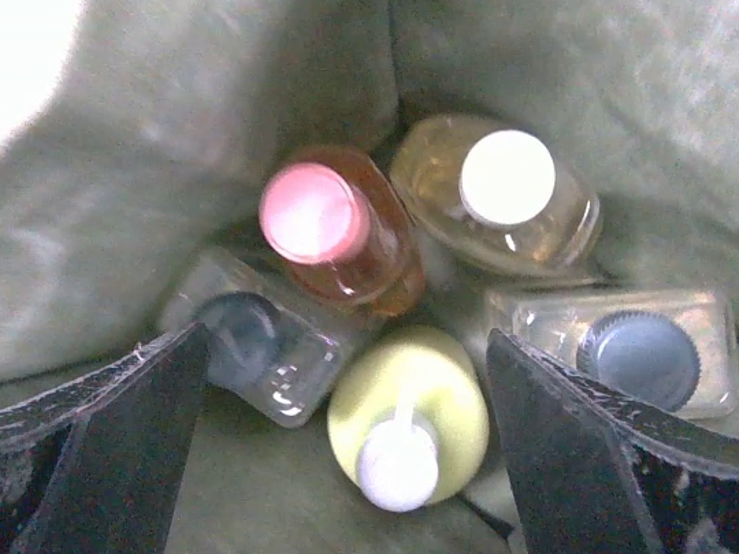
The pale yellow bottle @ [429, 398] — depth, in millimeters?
239
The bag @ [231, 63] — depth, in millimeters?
125
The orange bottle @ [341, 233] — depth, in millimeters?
164
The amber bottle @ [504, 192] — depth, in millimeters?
179
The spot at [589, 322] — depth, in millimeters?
191
